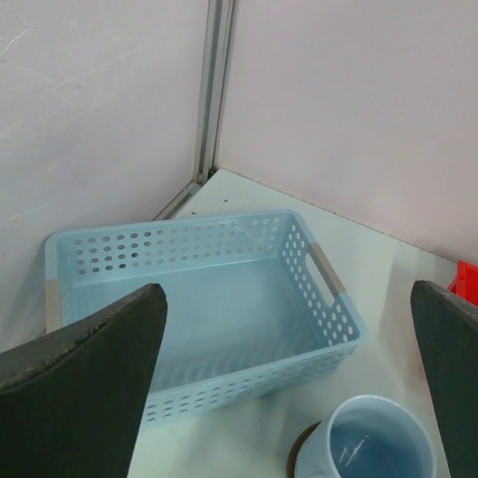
Question: From the jaws, how far left or right is the light blue mug at pixel (368, 442)? Reply in plain English.
Answer: The arm's lateral step to align the jaws with the light blue mug at pixel (368, 442) is 7.6cm to the right.

Question: How much approach distance remains between the fingertips and the light blue perforated basket at pixel (263, 331)? Reply in plain English.
Answer: The fingertips would come level with the light blue perforated basket at pixel (263, 331) after a forward move of 17.3cm.

Question: Relative to where the hand is now, is the light blue perforated basket at pixel (263, 331) left or right? Reply in plain English.
Answer: To line up with the light blue perforated basket at pixel (263, 331), the gripper must shift left.

